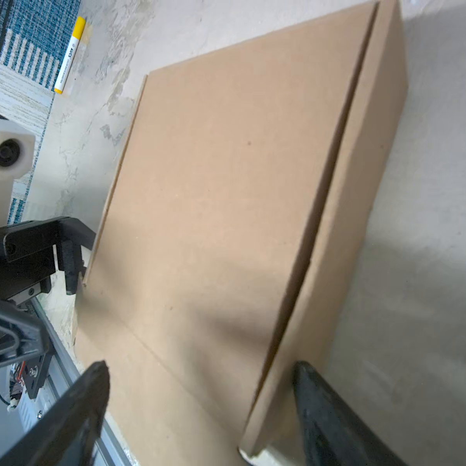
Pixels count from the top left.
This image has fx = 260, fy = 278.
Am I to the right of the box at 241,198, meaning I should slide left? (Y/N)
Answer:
N
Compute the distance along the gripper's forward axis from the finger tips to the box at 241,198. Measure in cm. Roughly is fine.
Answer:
It's 4 cm.
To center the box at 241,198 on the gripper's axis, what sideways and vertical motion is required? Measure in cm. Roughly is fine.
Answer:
It's 2 cm right and 5 cm up in the gripper's frame.
